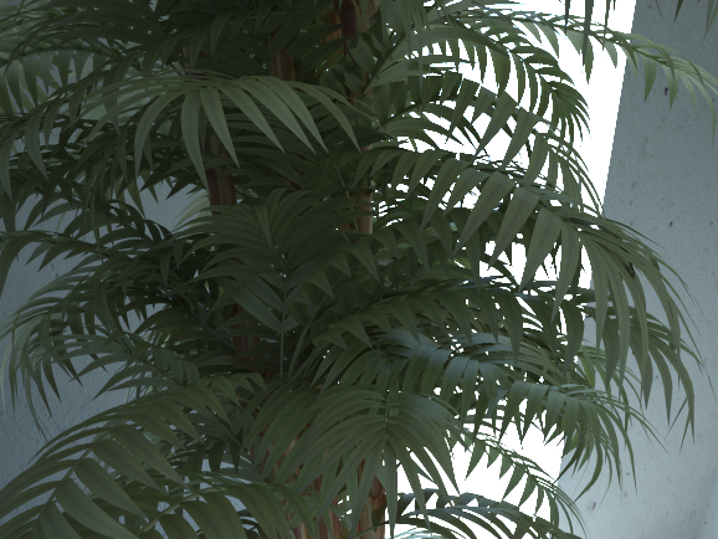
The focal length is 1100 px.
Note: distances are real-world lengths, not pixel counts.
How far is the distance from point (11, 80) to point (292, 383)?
51 centimetres

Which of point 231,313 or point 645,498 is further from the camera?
point 645,498

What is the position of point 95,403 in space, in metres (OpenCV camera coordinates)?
(-0.56, 0.28, 2.37)

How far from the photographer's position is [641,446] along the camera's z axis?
8.91ft

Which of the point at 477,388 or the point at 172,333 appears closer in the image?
the point at 477,388

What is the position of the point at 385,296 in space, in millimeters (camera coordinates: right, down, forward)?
(24, 24, 984)

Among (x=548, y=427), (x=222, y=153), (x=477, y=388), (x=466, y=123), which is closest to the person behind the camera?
(x=548, y=427)

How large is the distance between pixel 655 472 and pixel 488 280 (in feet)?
6.72

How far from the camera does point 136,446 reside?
2.54 ft

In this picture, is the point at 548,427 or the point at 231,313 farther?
the point at 231,313

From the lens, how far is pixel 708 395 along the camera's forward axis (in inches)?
105

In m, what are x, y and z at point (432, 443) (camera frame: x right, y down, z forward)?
(0.05, 0.12, 0.78)

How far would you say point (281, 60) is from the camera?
1.13 meters

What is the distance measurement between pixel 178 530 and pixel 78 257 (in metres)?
1.49

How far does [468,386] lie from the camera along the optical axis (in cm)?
93

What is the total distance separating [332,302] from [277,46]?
278 millimetres

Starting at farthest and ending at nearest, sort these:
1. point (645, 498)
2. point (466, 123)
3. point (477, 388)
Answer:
point (645, 498) → point (466, 123) → point (477, 388)

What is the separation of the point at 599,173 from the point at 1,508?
1.78 metres

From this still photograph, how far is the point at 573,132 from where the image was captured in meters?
1.33

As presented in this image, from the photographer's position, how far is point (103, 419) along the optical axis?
2.74 ft

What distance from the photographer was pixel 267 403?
3.27 ft

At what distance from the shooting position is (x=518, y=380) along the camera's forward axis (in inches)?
37.3

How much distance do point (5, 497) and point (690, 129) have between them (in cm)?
180
